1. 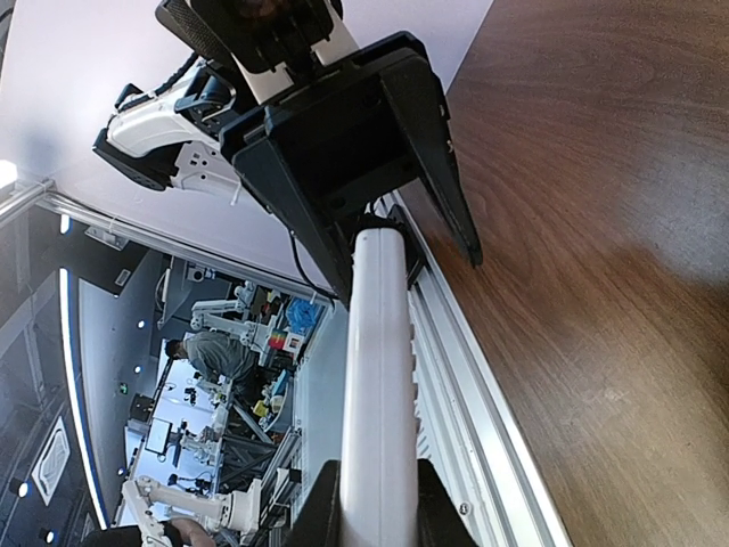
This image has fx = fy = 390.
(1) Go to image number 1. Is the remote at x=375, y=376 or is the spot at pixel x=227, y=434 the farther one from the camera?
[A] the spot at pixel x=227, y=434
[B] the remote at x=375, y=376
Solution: A
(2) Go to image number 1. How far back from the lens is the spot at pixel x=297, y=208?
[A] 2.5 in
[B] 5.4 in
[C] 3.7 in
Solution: B
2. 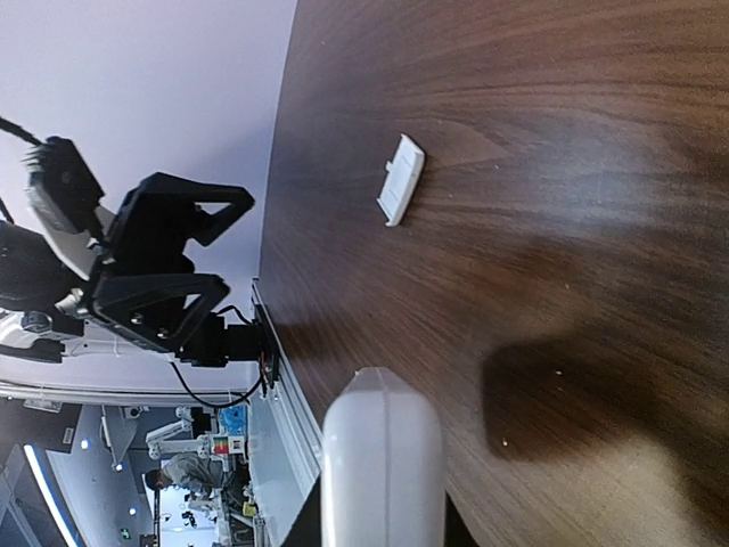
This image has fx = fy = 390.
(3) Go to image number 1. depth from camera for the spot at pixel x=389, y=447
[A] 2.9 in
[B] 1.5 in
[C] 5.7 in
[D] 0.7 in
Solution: A
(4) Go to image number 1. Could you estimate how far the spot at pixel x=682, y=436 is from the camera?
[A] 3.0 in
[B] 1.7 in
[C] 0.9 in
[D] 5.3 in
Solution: D
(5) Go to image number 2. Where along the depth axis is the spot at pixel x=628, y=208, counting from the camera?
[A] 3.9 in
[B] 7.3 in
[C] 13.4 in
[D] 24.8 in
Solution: A
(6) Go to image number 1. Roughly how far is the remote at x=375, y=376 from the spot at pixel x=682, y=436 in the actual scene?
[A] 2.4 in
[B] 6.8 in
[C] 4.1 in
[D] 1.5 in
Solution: B
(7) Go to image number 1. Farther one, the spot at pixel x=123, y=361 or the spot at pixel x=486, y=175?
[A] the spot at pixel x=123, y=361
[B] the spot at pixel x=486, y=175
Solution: A
